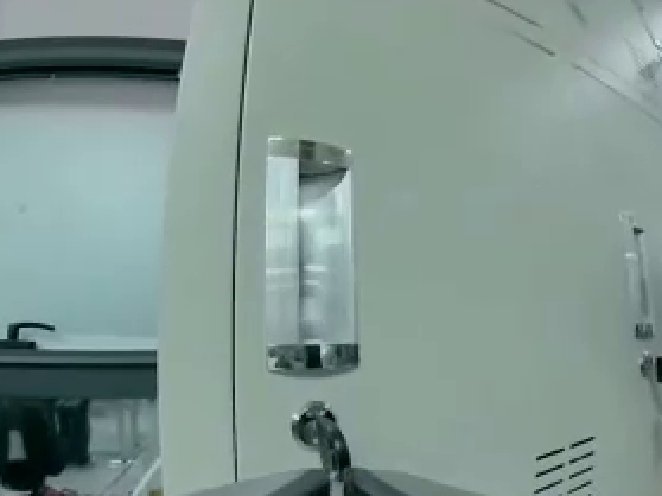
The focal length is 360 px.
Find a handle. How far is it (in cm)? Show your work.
Location: (312, 283)
Opposite edges: (313, 143), (313, 373)
Apparent size = 373 - 143 = 230 px
Physical size: about 11.0 cm
Distance from the camera = focal length * physical size / apparent size = 360 * 11.0 / 230 = 17.2 cm
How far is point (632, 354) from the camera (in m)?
0.248
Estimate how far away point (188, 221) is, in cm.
14.6
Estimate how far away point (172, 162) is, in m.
0.146
